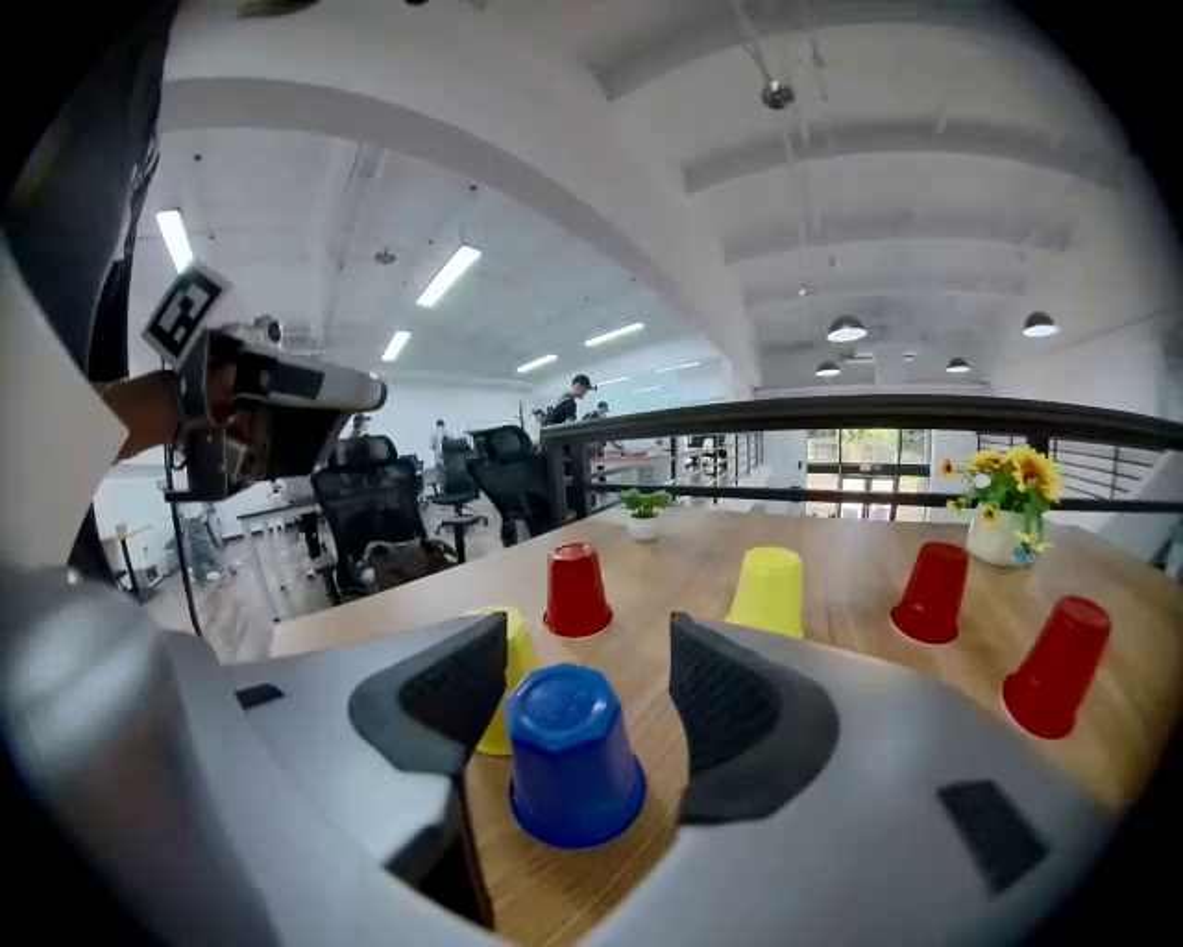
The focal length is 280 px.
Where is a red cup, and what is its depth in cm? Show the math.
Position in the image: (579, 592)
Edges: (548, 590), (603, 590)
Apparent span = 603 - 548 = 55 px
Physical span ≈ 5.3 cm
Distance from the camera = focal length * physical span / apparent span = 280 * 5.3 / 55 = 27.0 cm
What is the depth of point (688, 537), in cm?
48.9
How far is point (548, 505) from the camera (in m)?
1.459
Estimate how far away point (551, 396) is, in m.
6.307
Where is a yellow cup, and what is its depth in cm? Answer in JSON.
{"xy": [520, 648], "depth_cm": 14.2}
